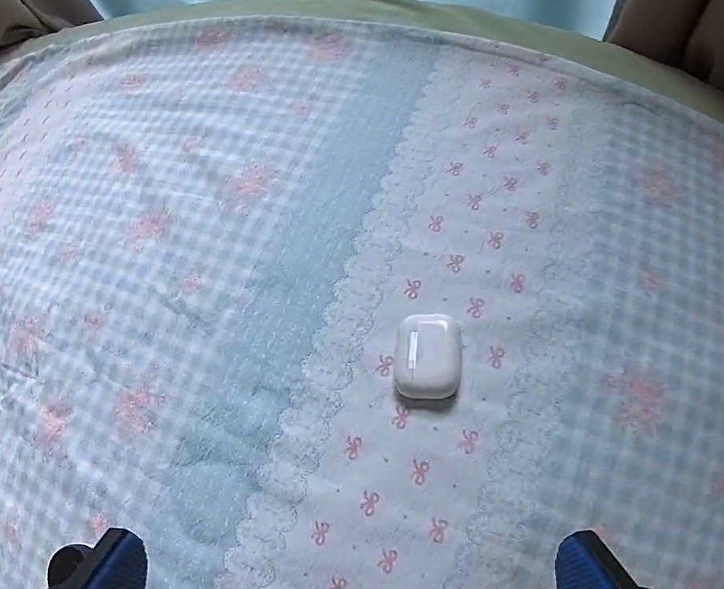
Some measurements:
Which is the more faraway one, pixel (653, 524) or pixel (389, 163)?
pixel (389, 163)
How far does the camera sit from pixel (517, 581)? Use centimeters. Leave out the unit.
25.8
distance from camera to pixel (412, 433)? Use centimeters. Leave out the unit.
31.2
